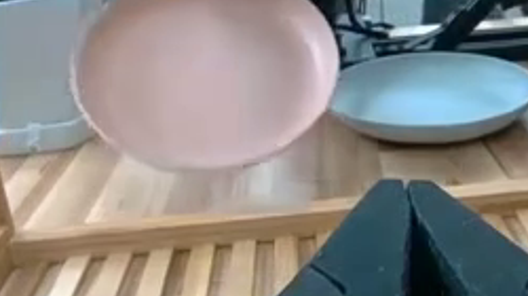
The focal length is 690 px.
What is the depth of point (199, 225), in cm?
45.4
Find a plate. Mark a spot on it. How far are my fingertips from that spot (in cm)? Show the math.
Where the fingertips would meet: pixel (412, 212), depth ≈ 11.0 cm
Plate: pixel (205, 66), depth ≈ 55.5 cm
Ahead = object depth − fingertip depth = 55.5 − 11.0 = 44.5 cm
Right of the fingertips ≈ -12.6 cm
Down from the fingertips ≈ -4.0 cm
Total distance = √(ahead² + right² + down²) = √(44.5² + (-12.6)² + (-4.0)²) = 46.4 cm
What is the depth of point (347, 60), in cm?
75.6
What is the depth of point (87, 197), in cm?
53.6
